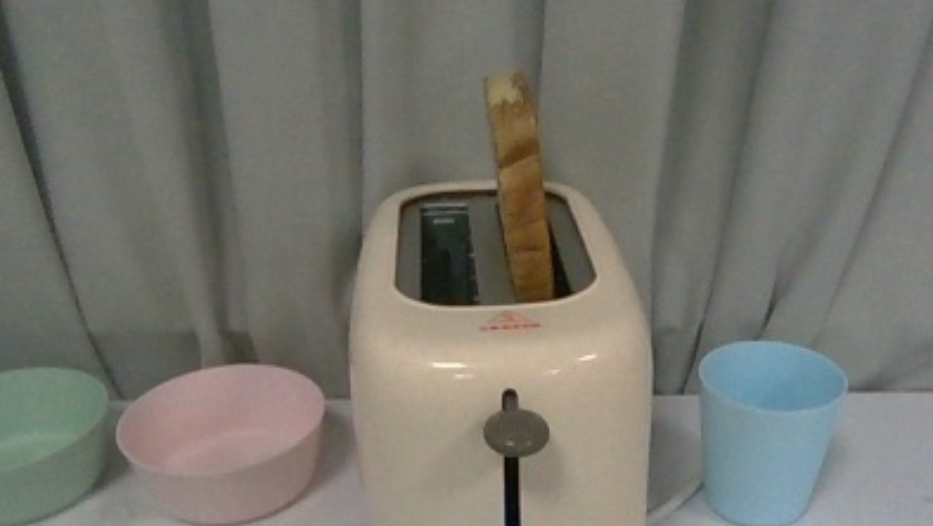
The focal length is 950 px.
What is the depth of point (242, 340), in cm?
61.0
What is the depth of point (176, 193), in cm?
53.6
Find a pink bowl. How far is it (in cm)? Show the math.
Location: (221, 441)
Edges: (119, 445), (318, 445)
Span in the image = 318 - 119 = 199 px
True span ≈ 11.2 cm
Distance = focal length · true span / span in the image = 950 · 11.2 / 199 = 53.5 cm
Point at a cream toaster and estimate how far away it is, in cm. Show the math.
Location: (500, 406)
Edges: (354, 415), (650, 415)
Span in the image = 650 - 354 = 296 px
True span ≈ 12.1 cm
Distance = focal length · true span / span in the image = 950 · 12.1 / 296 = 38.8 cm
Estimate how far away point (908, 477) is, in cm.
55.7
